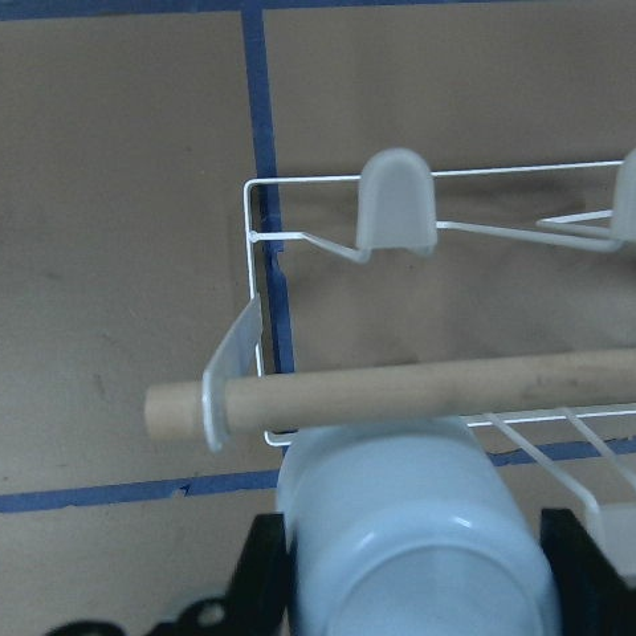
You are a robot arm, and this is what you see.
**Distance, please: fingertips to the cup at (x=403, y=531). A rough figure will do.**
3 cm

